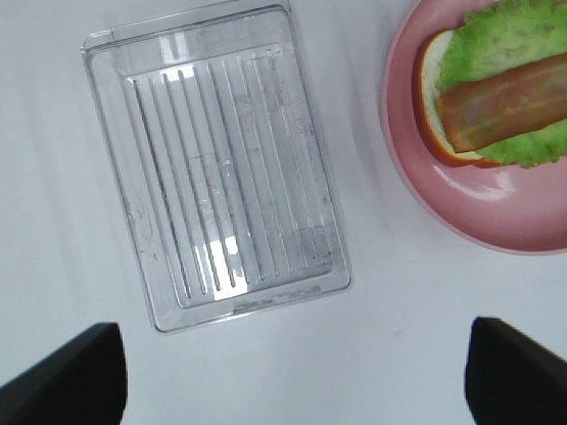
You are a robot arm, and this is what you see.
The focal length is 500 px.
fingertip line-up move for the bacon strip @ <536, 94> = 0.16 m right, 0.03 m up
lateral gap from the gripper to the plate @ <550, 208> = 0.19 m right
the lettuce @ <509, 35> left or right of hand = right
the bacon strip @ <536, 94> approach depth from fingertips = 0.24 m
approach-axis distance from the fingertips to the plate @ <550, 208> = 0.25 m
required vertical gripper shift to the lettuce @ <509, 35>, wrist frame = 0.07 m up
